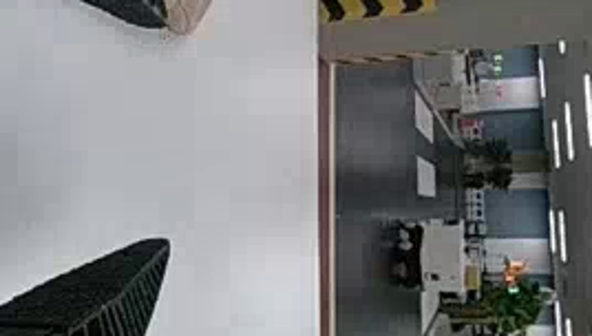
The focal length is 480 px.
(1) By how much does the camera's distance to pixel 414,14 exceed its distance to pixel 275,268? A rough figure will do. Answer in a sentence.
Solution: The range offset of pixel 414,14 beyond pixel 275,268 is 1.7 metres.
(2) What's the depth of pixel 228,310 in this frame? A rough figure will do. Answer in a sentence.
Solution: From where the picture was taken, pixel 228,310 is about 0.4 metres away.
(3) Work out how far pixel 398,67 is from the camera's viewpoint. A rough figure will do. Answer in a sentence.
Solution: Measured from the camera, pixel 398,67 is 5.7 metres away.
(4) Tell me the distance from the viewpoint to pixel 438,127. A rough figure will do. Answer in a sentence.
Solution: The range from the camera to pixel 438,127 is 9.5 metres.
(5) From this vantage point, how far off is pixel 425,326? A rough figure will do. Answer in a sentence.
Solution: Seen from the camera, pixel 425,326 lies at a depth of 6.8 metres.
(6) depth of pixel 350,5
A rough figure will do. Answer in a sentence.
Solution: The scene depth at pixel 350,5 is 2.2 metres.
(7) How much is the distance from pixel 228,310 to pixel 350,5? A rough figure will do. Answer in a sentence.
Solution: In the real scene, pixel 228,310 and pixel 350,5 are separated by 2.1 metres, point to point.
